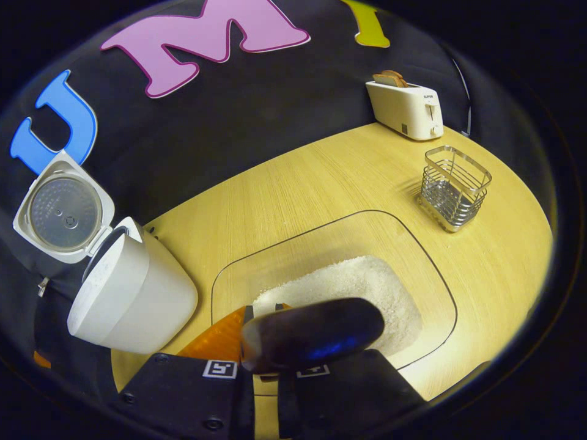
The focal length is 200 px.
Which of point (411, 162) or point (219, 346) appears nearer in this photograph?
point (219, 346)

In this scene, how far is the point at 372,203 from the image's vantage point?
0.353 m

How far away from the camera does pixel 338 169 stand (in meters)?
0.448

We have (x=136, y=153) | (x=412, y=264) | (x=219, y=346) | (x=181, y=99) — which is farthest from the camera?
(x=136, y=153)

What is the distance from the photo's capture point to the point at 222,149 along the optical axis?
0.446m

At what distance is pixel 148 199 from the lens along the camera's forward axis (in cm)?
46.9

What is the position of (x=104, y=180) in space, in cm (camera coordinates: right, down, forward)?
(-48.6, -12.7, 32.2)

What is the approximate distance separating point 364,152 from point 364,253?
31.7 cm

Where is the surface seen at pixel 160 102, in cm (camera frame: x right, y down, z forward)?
(-26.0, -28.7, 26.7)

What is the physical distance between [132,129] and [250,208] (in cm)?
36.3

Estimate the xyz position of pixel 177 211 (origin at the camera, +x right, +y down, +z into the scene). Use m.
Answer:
(-0.354, -0.031, 0.528)

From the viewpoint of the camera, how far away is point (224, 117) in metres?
0.372

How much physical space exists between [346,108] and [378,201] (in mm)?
340

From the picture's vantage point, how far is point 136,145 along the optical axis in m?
0.323

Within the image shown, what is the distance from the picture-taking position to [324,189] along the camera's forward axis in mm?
417

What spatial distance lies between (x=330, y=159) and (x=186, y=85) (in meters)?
0.396

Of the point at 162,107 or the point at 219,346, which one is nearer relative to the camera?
the point at 219,346

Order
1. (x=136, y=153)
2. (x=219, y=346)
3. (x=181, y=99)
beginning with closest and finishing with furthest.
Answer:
(x=219, y=346) → (x=181, y=99) → (x=136, y=153)

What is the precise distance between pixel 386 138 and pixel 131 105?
0.646m

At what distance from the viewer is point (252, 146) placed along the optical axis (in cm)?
47.5

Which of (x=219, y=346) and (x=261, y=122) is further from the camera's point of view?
(x=261, y=122)

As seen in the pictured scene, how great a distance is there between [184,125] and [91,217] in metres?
0.342

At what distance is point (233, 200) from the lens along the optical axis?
0.488m
